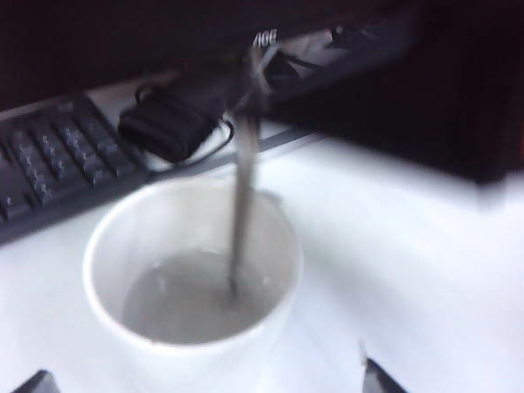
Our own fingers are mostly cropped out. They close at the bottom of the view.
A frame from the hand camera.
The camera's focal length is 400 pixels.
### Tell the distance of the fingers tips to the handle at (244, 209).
3.9 inches, roughly.

